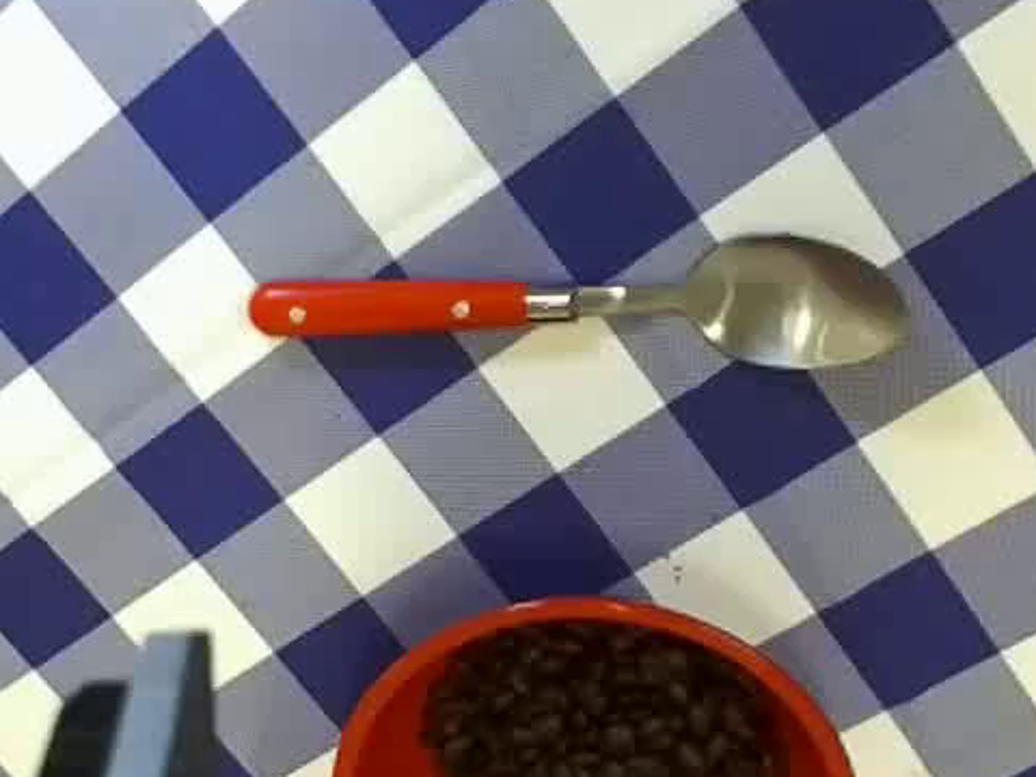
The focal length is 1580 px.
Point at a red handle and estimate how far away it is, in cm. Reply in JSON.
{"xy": [307, 309], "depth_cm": 48.3}
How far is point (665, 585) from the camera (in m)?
0.514
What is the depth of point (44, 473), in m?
0.538
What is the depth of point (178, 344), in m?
0.508
